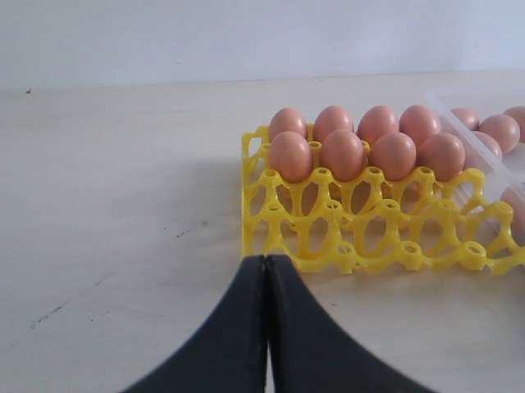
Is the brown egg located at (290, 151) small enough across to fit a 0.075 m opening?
yes
